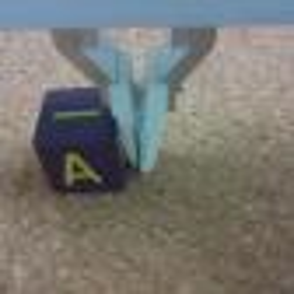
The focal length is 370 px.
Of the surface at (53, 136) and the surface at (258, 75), the surface at (53, 136) is higher.
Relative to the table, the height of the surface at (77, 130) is 3.9 centimeters.
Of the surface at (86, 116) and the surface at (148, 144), the surface at (86, 116) is higher.
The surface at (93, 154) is 3.1 centimeters above the table.
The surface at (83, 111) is 4.0 centimeters above the table.
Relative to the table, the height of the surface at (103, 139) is 3.9 centimeters.
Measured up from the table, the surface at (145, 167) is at 0.0 centimeters.
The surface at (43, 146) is 3.6 centimeters above the table.
